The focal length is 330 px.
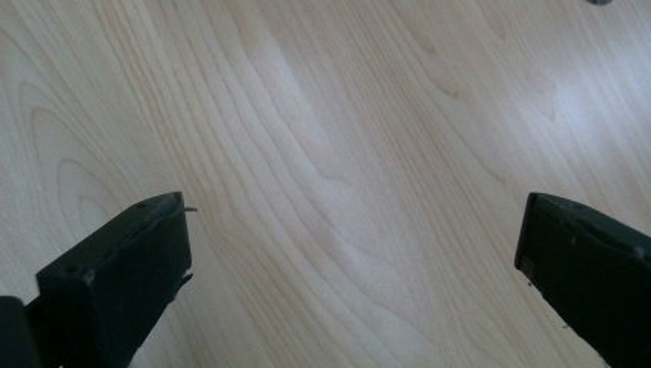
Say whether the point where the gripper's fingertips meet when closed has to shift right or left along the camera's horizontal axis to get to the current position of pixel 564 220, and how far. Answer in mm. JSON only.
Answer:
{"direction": "right", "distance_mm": 45}

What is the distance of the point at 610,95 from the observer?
0.250 meters

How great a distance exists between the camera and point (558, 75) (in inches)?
9.51

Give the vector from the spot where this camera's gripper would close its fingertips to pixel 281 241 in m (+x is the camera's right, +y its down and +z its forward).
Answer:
(-0.033, 0.026, 0.074)

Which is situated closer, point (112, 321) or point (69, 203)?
point (112, 321)

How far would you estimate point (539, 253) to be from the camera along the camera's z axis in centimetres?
8.2

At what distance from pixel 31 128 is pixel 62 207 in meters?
0.044

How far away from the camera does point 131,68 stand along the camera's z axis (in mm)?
181

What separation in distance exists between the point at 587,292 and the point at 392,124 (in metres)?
0.153

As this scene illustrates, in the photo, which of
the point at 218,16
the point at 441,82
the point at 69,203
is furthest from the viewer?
the point at 441,82

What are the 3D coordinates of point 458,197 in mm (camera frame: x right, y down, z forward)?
(85, 9, 213)

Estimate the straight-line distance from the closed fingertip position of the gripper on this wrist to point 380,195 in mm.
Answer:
93

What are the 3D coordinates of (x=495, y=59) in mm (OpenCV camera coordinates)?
(119, -87, 232)

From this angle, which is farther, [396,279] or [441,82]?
[441,82]

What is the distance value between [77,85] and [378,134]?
0.168 m

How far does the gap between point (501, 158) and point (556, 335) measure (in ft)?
0.396

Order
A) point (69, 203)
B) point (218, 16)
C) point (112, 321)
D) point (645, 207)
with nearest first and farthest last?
point (112, 321)
point (69, 203)
point (218, 16)
point (645, 207)

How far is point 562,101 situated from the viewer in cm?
24.0

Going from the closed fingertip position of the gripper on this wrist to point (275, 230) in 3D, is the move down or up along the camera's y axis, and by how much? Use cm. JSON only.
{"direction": "down", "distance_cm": 2.0}

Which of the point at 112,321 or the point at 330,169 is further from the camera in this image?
the point at 330,169

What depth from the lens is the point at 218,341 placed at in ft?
0.571

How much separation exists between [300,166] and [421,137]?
0.264ft

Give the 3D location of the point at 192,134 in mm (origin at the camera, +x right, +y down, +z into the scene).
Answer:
(-73, -27, 183)

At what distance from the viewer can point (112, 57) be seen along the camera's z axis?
0.180 m

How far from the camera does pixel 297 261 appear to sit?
187mm

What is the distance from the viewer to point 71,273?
5.5cm

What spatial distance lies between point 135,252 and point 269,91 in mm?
145
